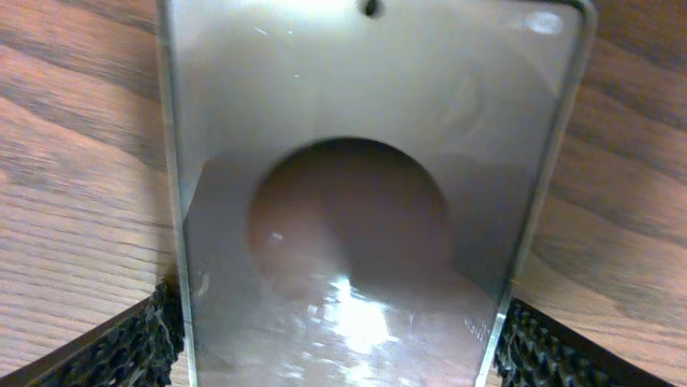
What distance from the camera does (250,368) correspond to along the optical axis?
0.341 ft

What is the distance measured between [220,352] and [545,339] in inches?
3.40

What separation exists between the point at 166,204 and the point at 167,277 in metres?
0.022

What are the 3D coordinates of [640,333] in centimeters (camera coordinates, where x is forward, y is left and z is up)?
(9.6, -8.2, -3.9)

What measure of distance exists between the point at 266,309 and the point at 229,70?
0.061m

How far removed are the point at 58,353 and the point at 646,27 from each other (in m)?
0.130

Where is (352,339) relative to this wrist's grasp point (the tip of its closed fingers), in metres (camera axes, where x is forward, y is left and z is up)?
(0.003, -0.003, -0.007)

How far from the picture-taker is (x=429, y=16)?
6.9 cm

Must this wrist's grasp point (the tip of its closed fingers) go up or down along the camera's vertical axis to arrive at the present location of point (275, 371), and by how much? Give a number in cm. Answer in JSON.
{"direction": "down", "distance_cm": 1.9}

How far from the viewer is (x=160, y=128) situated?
0.079 m

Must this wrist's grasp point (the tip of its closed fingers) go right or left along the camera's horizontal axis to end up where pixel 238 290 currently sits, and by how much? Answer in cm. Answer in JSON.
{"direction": "left", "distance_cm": 2.8}

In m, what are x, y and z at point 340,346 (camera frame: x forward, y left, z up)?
(0.099, 0.001, -0.043)

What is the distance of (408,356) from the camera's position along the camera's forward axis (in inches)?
3.94

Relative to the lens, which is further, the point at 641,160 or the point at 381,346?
the point at 381,346

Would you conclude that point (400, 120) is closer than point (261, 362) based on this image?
Yes

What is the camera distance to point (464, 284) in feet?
0.296

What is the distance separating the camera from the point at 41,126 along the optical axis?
7.9 centimetres

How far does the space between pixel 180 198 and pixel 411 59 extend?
2.44 inches

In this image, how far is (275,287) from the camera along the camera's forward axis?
92 mm

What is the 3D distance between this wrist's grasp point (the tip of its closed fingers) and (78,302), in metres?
0.074

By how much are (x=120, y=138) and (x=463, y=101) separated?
77 millimetres

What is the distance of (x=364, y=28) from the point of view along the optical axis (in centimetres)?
7.0

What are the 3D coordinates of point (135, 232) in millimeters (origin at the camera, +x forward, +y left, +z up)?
(88, 53, -10)

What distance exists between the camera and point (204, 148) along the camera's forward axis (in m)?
0.079

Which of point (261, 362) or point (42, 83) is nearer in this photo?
point (42, 83)
